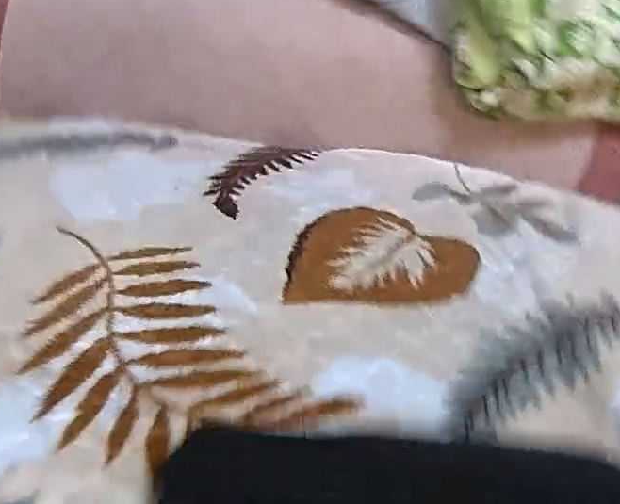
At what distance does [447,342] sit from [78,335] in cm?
19.8

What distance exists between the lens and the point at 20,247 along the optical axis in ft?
0.978

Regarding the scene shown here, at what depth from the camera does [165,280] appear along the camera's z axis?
0.307 meters

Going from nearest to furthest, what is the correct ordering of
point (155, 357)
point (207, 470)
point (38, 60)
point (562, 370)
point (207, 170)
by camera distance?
point (207, 470) → point (155, 357) → point (562, 370) → point (207, 170) → point (38, 60)

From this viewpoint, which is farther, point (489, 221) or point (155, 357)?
point (489, 221)

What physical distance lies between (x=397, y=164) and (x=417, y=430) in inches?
13.26

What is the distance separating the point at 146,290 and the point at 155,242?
47 millimetres

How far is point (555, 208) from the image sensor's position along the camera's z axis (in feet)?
1.768

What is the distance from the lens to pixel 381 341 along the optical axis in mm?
305

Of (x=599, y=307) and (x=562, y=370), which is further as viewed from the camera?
(x=599, y=307)

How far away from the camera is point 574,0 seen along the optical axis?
0.470 metres

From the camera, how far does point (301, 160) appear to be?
508mm

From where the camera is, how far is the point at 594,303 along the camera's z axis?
37.9 centimetres

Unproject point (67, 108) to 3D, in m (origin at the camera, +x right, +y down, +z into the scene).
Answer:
(-0.234, -0.147, 0.518)

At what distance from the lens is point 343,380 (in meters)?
0.271

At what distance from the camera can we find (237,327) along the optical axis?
0.937 feet

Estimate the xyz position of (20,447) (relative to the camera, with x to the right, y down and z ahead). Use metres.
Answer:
(-0.113, 0.067, 0.193)

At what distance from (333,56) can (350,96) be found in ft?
0.145

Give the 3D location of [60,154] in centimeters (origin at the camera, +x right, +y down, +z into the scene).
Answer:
(-18.8, -8.1, 41.0)

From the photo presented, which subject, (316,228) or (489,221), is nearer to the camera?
(316,228)

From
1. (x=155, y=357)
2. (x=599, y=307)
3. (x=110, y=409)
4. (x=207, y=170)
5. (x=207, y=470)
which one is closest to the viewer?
(x=207, y=470)

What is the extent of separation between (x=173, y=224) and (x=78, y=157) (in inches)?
4.58

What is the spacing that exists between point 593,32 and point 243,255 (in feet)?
1.266
